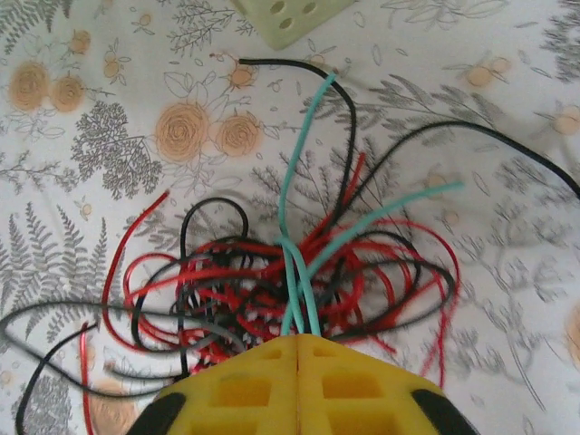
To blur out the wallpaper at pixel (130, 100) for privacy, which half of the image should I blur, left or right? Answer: left
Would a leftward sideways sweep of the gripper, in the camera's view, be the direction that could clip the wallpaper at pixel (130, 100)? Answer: yes
